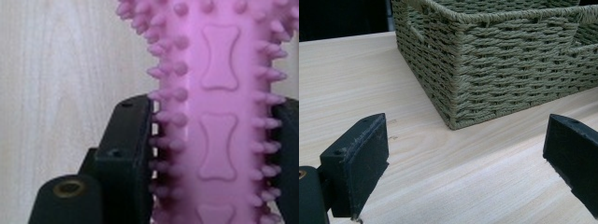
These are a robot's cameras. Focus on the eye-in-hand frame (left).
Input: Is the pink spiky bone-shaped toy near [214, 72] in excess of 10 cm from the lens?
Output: No.
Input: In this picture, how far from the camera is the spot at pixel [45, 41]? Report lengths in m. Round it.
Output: Approx. 0.21 m.
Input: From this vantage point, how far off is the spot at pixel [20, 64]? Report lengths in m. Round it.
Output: Approx. 0.21 m.
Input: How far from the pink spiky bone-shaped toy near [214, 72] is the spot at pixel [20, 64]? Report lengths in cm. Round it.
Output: Approx. 16 cm.
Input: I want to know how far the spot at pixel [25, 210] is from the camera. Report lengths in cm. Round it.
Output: Approx. 20 cm.
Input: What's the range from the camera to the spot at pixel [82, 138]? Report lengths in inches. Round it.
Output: Approx. 8 in.
